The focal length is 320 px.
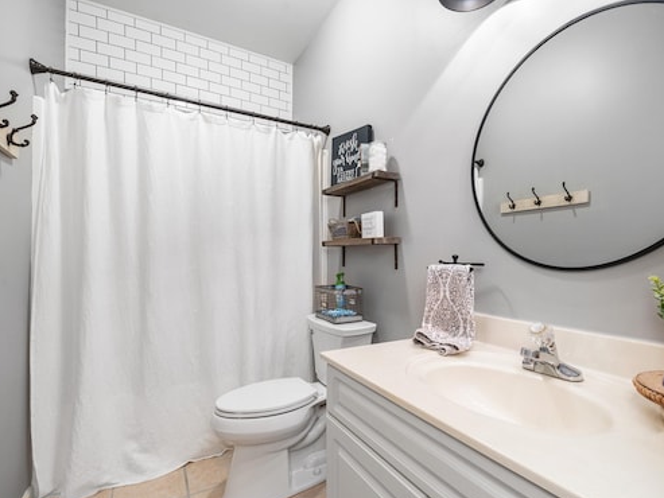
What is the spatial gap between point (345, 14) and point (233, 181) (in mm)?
1213

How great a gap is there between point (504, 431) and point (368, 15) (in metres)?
2.04

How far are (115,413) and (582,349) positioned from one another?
6.79 ft

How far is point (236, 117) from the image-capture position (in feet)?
8.04

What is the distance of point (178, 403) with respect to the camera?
6.03ft

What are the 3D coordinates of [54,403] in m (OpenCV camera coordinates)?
(-1.28, 0.73, 1.62)

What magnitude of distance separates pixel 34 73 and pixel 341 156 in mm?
1448

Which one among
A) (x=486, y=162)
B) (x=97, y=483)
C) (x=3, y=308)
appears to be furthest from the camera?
(x=97, y=483)

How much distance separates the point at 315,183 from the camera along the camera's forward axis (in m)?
2.22

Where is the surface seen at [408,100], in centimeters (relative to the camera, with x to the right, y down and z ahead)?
(37, -69, 151)

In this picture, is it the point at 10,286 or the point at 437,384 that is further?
the point at 10,286

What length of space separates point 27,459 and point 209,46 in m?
2.61

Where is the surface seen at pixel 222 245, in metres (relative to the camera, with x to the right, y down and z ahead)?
(-0.63, -0.01, 1.98)

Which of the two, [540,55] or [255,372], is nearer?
[540,55]

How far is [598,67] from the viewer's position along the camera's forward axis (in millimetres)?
835

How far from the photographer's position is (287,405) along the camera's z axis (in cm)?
146

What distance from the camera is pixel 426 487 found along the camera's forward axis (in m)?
0.64

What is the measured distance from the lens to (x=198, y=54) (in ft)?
8.04

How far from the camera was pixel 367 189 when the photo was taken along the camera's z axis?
5.85ft

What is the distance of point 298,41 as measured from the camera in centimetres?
245

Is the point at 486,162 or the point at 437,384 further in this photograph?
the point at 486,162

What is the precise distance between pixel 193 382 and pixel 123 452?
0.43 meters

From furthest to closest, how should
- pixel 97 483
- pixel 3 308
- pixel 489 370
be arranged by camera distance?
pixel 97 483 > pixel 3 308 > pixel 489 370
